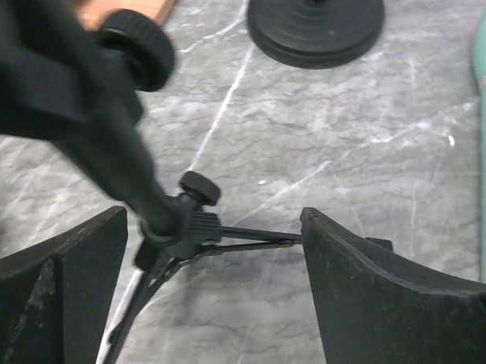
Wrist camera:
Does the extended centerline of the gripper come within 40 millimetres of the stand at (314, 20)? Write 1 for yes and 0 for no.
0
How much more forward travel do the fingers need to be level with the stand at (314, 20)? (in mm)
The stand at (314, 20): 175 millimetres.
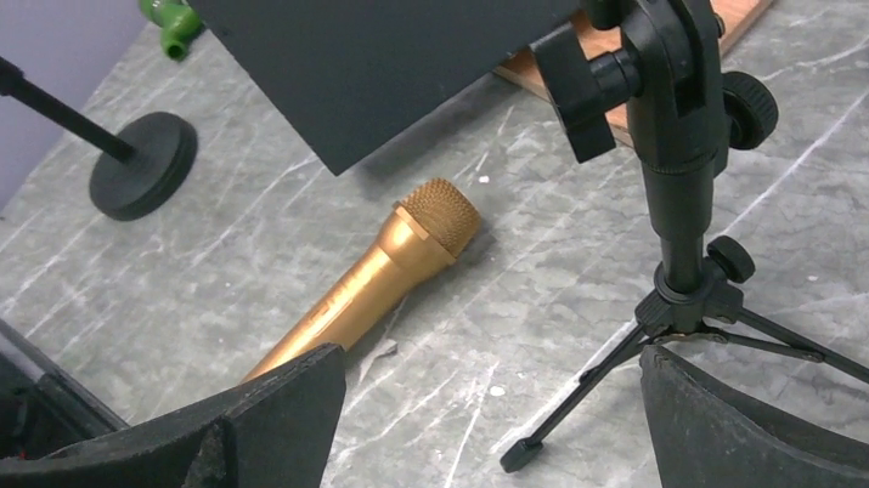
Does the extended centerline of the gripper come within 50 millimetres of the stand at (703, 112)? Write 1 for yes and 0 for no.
0
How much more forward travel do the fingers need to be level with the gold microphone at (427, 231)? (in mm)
The gold microphone at (427, 231): 132 millimetres.
